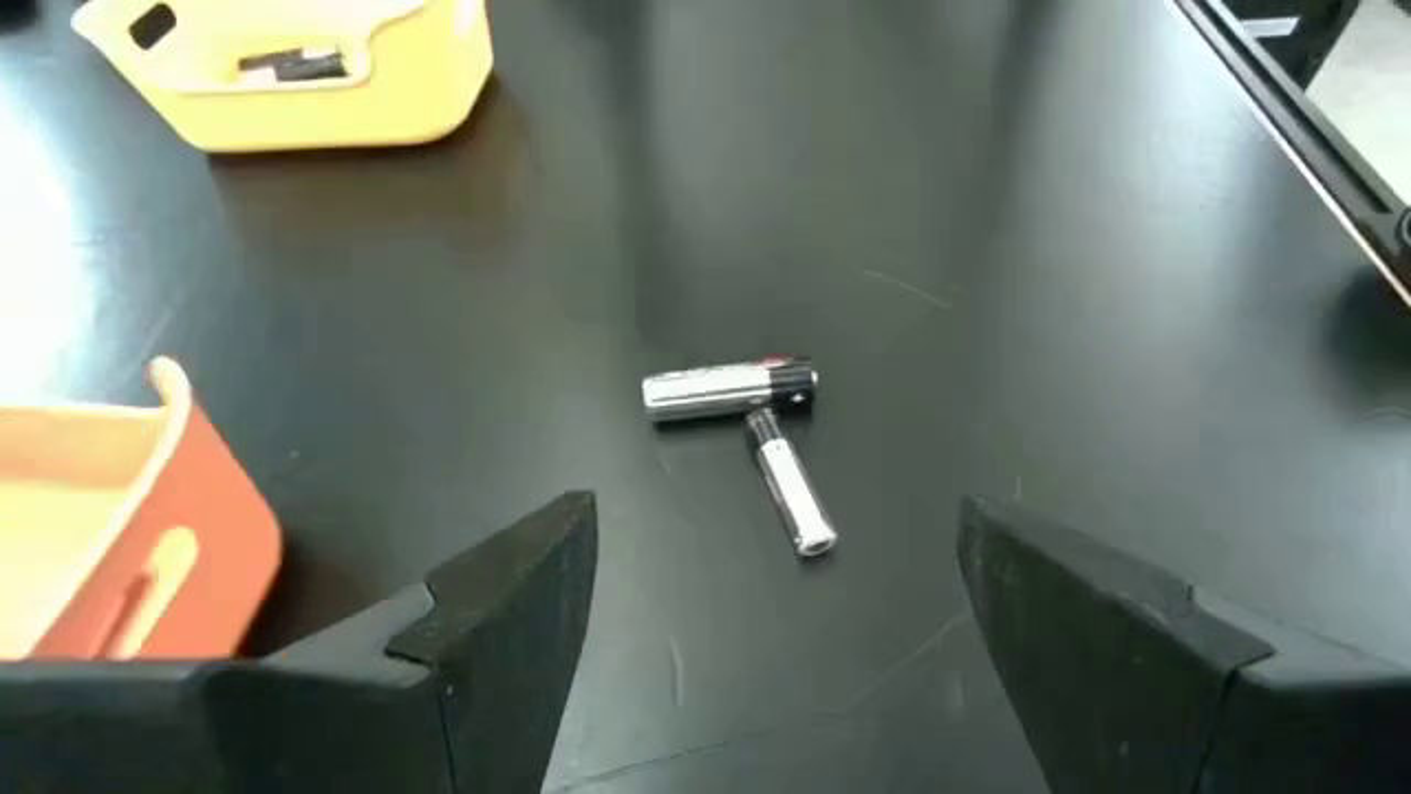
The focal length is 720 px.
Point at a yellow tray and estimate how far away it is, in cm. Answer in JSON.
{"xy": [413, 43], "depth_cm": 30.2}
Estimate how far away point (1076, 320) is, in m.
0.24
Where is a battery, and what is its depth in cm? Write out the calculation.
Position in the image: (728, 389)
Edge pixels: (644, 397), (816, 380)
Size in pixels = sqrt((816 - 644)^2 + (397 - 380)^2) = 173 px
True size ≈ 5.2 cm
Depth = focal length * true size / size in pixels = 720 * 5.2 / 173 = 21.6 cm
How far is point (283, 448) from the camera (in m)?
0.23
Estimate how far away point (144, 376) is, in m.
0.25
